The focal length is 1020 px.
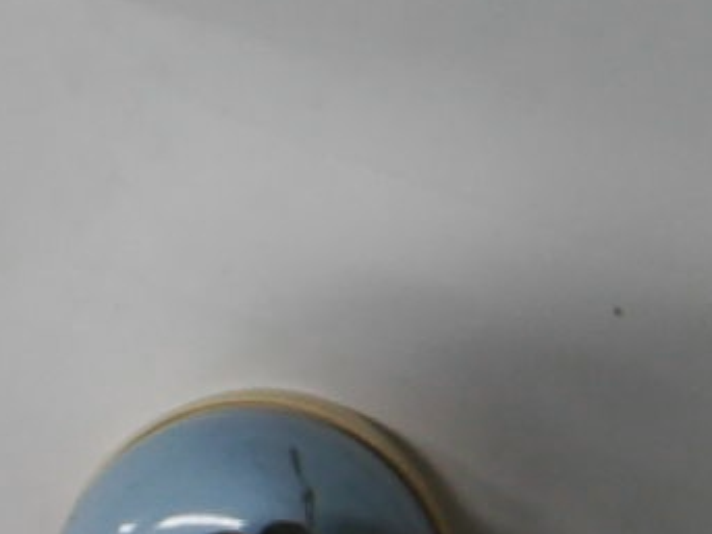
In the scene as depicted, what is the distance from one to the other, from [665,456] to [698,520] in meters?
0.011

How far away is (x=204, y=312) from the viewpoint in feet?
0.562

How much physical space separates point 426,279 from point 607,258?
28 millimetres

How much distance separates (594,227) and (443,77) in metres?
0.034

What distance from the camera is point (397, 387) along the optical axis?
169 millimetres

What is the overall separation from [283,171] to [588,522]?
75 millimetres

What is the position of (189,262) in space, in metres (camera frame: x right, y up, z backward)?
(-0.028, 0.001, -0.172)

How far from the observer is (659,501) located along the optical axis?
0.165 meters

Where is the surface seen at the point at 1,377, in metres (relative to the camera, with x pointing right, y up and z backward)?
(-0.061, -0.019, -0.172)

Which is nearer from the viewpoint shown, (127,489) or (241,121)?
(127,489)

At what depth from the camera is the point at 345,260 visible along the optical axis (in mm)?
171

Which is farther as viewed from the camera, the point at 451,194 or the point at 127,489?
the point at 451,194

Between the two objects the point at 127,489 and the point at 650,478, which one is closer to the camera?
the point at 127,489

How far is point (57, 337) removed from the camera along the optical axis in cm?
17.2

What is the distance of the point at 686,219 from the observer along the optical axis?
0.169 meters

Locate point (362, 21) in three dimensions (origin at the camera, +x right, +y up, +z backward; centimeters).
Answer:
(0.1, 4.1, -17.4)

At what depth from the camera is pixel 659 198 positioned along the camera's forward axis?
170mm

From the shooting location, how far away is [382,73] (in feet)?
0.569

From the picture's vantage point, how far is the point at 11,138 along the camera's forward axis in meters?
0.175

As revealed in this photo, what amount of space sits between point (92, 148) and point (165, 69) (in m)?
0.018
